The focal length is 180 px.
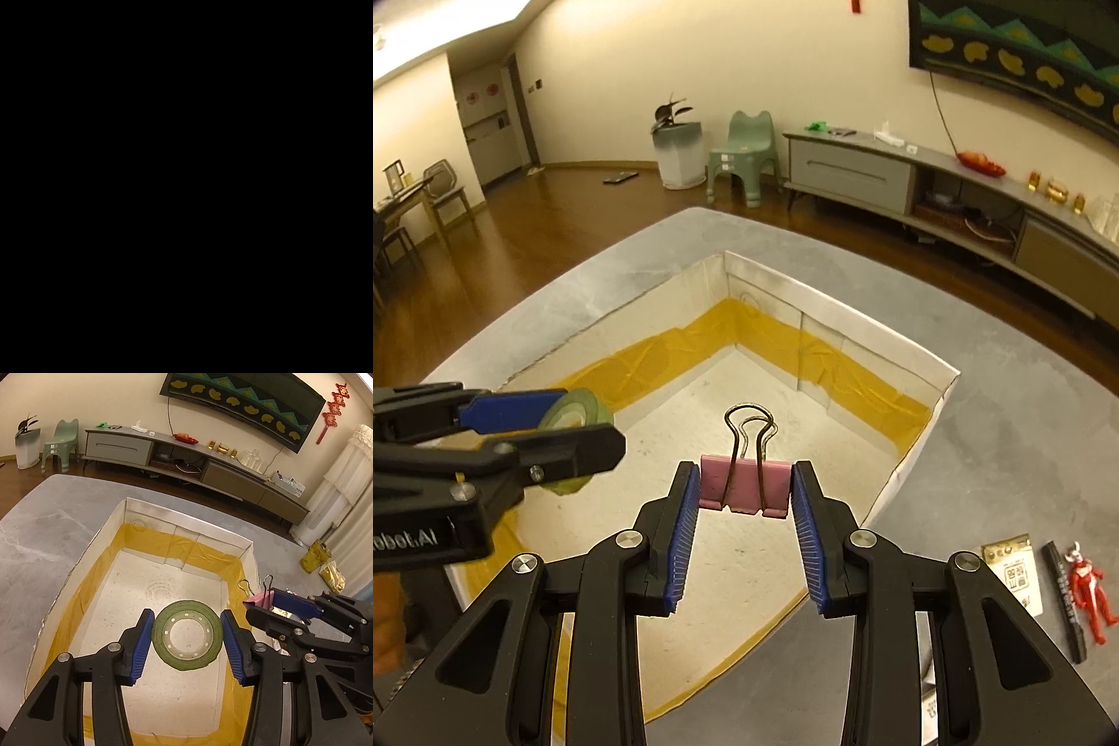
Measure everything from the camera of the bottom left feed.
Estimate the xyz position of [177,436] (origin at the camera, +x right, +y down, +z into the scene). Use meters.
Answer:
(-0.079, -1.110, 1.304)

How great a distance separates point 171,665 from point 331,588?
74.4 cm

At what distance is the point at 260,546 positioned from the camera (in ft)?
1.74

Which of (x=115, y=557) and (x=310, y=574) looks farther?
(x=310, y=574)

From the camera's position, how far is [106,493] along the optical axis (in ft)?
1.49

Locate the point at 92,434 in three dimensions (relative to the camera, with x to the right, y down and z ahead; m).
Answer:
(-0.807, -1.087, 1.074)

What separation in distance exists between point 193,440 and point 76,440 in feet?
3.90

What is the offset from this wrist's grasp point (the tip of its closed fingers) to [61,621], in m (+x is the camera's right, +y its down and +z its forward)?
(-0.125, 0.019, 0.006)

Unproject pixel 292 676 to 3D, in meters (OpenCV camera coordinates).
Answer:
(0.051, 0.055, 0.059)

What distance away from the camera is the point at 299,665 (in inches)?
2.41

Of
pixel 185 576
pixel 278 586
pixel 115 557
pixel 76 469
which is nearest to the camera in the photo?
pixel 115 557

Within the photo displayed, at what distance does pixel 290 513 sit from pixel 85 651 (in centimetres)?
191.5

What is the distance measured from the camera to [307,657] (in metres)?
0.06

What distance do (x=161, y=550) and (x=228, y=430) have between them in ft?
5.40

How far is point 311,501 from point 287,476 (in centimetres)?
38.4

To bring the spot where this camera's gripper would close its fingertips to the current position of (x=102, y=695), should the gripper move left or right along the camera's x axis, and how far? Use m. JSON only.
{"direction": "left", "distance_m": 0.030}

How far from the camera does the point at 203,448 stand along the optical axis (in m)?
1.39

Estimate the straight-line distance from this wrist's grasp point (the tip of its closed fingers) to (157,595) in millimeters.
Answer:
180

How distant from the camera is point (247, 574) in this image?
271 mm

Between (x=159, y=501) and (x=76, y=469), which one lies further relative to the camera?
(x=76, y=469)

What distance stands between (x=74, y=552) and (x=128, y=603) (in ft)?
0.50

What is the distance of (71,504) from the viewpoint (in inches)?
15.02

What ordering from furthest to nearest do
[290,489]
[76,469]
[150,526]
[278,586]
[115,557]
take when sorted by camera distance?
[290,489] > [76,469] > [278,586] > [115,557] > [150,526]

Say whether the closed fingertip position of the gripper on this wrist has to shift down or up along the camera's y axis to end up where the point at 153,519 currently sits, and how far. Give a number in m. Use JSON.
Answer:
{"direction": "up", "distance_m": 0.105}

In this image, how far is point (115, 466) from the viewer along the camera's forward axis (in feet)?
5.20

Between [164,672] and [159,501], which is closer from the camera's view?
[164,672]

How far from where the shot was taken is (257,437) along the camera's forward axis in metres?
1.33
